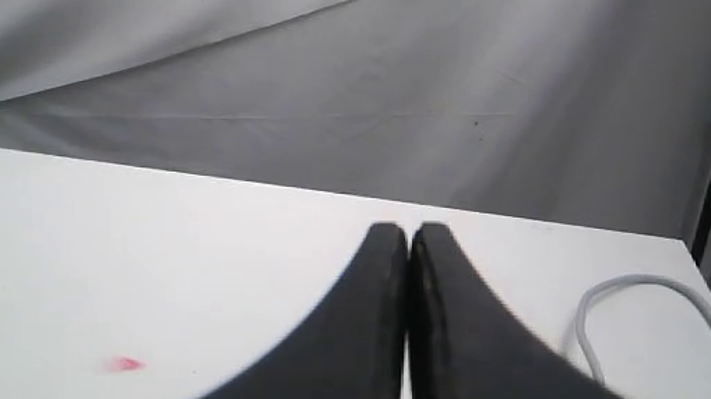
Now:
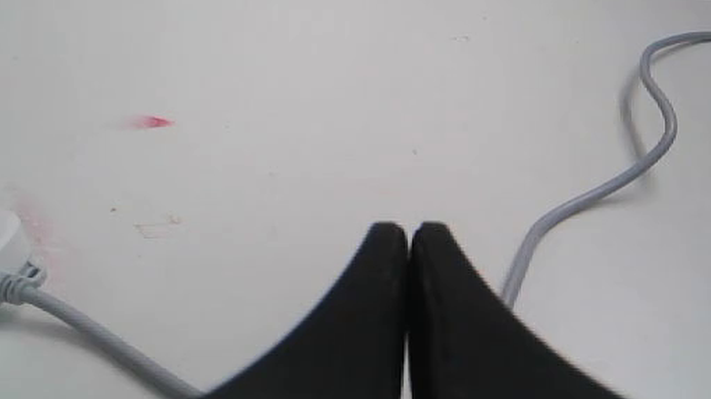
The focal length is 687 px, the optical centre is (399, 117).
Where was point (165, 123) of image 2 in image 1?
[137, 365]
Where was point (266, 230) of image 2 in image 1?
out of view
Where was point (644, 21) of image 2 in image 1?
[584, 258]
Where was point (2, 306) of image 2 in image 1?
out of view
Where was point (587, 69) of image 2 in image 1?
[531, 312]
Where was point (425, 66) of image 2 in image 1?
hidden
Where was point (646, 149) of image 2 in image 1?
out of view
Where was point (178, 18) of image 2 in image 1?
[158, 243]
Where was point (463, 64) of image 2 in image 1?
hidden
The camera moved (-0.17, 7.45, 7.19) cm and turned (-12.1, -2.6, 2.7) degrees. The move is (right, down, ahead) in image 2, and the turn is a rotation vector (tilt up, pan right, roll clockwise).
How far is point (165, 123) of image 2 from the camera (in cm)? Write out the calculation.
Match in image 1: (137, 365)
Lens distortion: small
Without the rotation = (137, 365) rotated by (12.1, 2.6, -2.7) degrees = (193, 218)
Disparity in y = 218 - 123 = 95 px
Pixels from centre = 218 - 117 = 101 px
Depth = (focal length * move down - pixels from centre * move ahead) / disparity = (687 * 7.45 - 101 * 7.19) / 95 = (5118.15 - 726.19) / 95 = 4391.96 / 95 = 46.2 cm
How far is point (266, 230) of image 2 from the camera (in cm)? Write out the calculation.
Match in image 1: out of view, so can't triangulate
Estimated depth: about 37.9 cm
